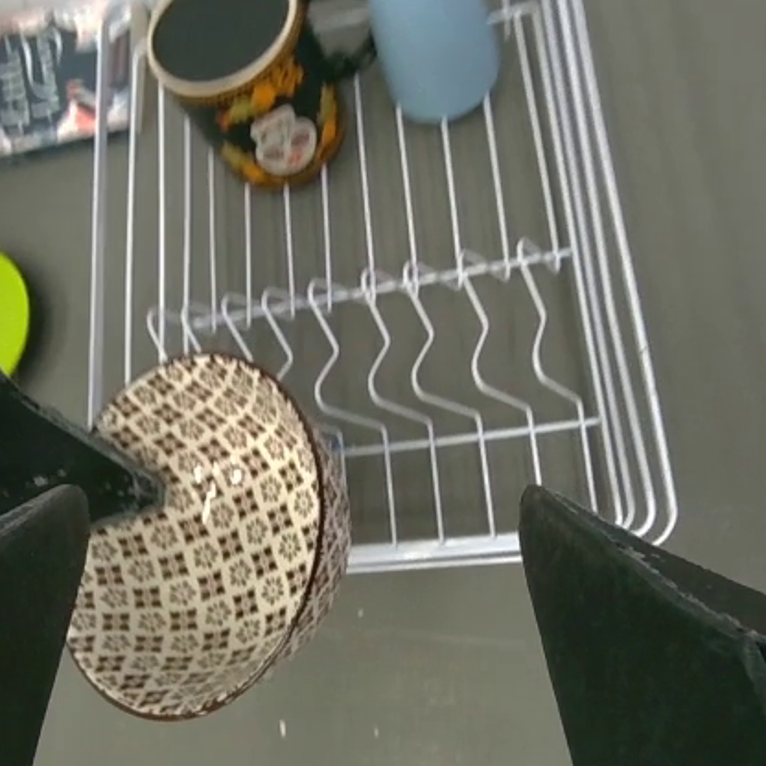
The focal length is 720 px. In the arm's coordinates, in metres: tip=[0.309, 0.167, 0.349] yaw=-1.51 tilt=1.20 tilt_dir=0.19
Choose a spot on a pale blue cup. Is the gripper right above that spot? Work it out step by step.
Pale blue cup: at (428, 13)
Going straight down, the gripper lands at: (476, 589)
Offset right in the image ≈ 0.006 m (as if seen from straight overhead; perspective puts the point's pixel left of the landing spot)
Offset up in the image ≈ 0.319 m
Image right, in the arm's axes = (cos(yaw), sin(yaw)) = (cos(-1.51), sin(-1.51)) = (0.061, -0.998)
Image up, in the arm's axes = (-sin(yaw), cos(yaw)) = (0.998, 0.061)
Move = offset right × image right + offset up × image up = 0.006 × (0.061, -0.998) + 0.319 × (0.998, 0.061) = (0.319, 0.013) m
Target = tip + move = (0.309, 0.167) + (0.319, 0.013) = (0.628, 0.180) m
Length of the move = √(0.319² + 0.013²) = 0.319 m
Lined up (within 0.02 m)? 0.319 ≥ 0.02, so no
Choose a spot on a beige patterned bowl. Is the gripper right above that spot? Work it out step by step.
Beige patterned bowl: at (203, 590)
Going straight down, the gripper lands at: (476, 589)
Offset right in the image ≈ -0.080 m
Offset up in the image ≈ -0.011 m
Image right, in the arm's axes = (cos(yaw), sin(yaw)) = (cos(-1.51), sin(-1.51)) = (0.061, -0.998)
Image up, in the arm's axes = (-sin(yaw), cos(yaw)) = (0.998, 0.061)
Move = offset right × image right + offset up × image up = -0.080 × (0.061, -0.998) + (-0.011) × (0.998, 0.061) = (-0.016, 0.079) m
Target = tip + move = (0.309, 0.167) + (-0.016, 0.079) = (0.293, 0.246) m
Length of the move = √((-0.016)² + 0.079²) = 0.081 m
Lined up (within 0.02 m)? 0.081 ≥ 0.02, so no
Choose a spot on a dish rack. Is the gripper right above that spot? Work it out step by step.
Dish rack: at (441, 293)
Going straight down, the gripper lands at: (476, 589)
Offset right in the image ≈ -0.010 m
Offset up in the image ≈ 0.194 m
Image right, in the arm's axes = (cos(yaw), sin(yaw)) = (cos(-1.51), sin(-1.51)) = (0.061, -0.998)
Image up, in the arm's axes = (-sin(yaw), cos(yaw)) = (0.998, 0.061)
Move = offset right × image right + offset up × image up = -0.010 × (0.061, -0.998) + 0.194 × (0.998, 0.061) = (0.193, 0.022) m
Target = tip + move = (0.309, 0.167) + (0.193, 0.022) = (0.502, 0.189) m
Length of the move = √(0.193² + 0.022²) = 0.194 m
Lined up (within 0.02 m)? 0.194 ≥ 0.02, so no
